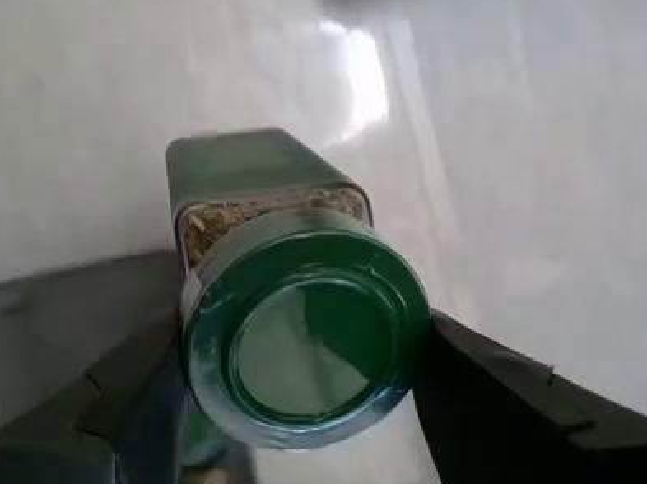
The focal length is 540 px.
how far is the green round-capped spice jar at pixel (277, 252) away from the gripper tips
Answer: 2.5 cm
